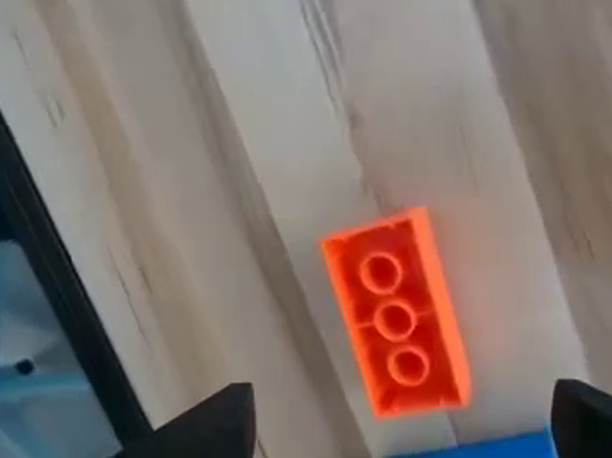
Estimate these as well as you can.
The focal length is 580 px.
1. Along the approach direction, how far must the gripper still advance to reach the orange block seen at <382, 256>?
8.0 centimetres
2. Compute the lateral displacement of the orange block seen at <382, 256> from the center of the fingertips.
0.2 centimetres left
